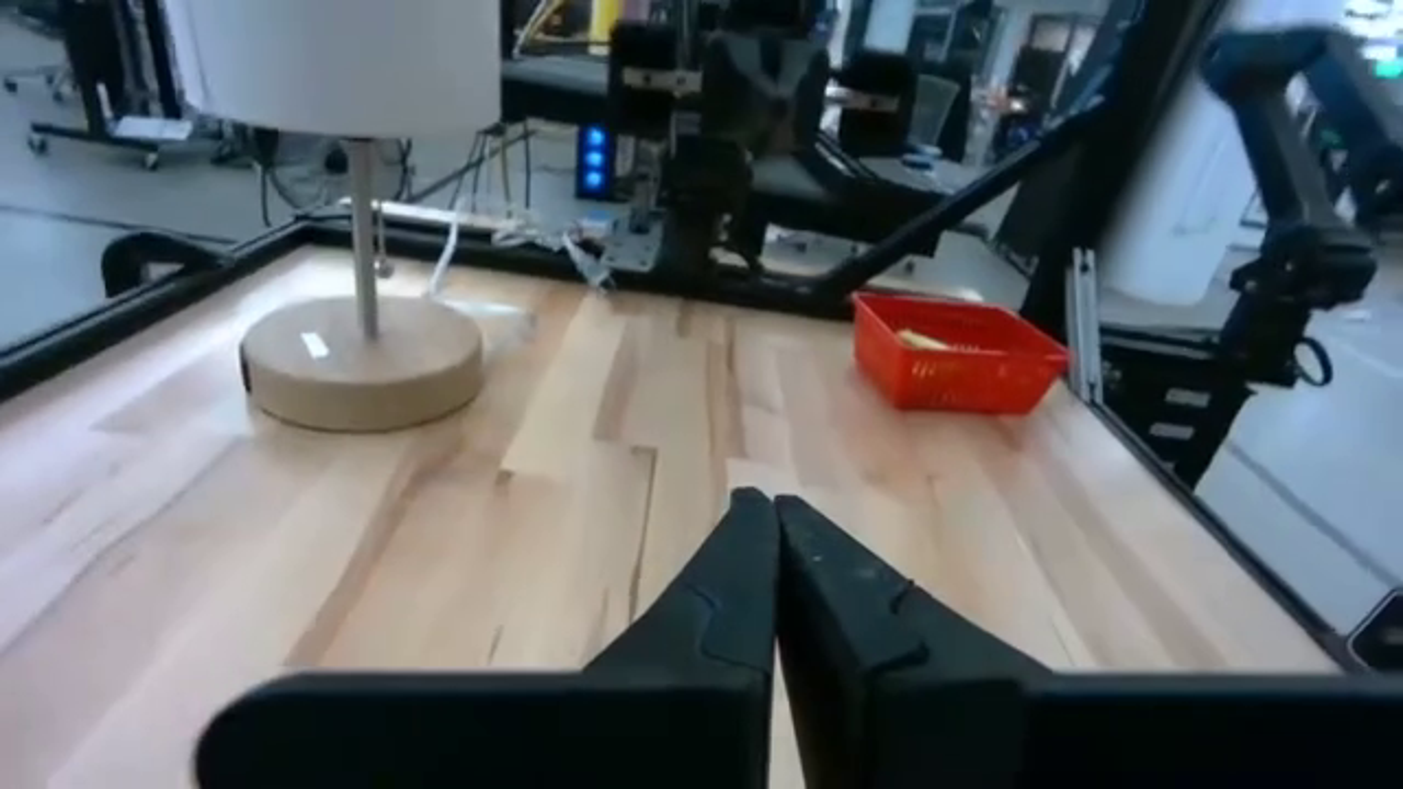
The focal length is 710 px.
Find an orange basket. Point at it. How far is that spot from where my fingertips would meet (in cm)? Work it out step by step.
Where the fingertips would meet: at (773, 525), depth ≈ 11.0 cm
Orange basket: at (991, 375), depth ≈ 54.8 cm
Forward = object depth - fingertip depth = 54.8 - 11.0 = 43.8 cm
Right of the fingertips ≈ 21.0 cm
Down from the fingertips ≈ -3.9 cm
Distance = √(forward² + right² + down²) = √(43.8² + 21.0² + (-3.9)²) = 48.7 cm
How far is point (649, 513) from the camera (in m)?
0.387
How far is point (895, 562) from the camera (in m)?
0.382
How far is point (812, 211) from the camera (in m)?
0.963
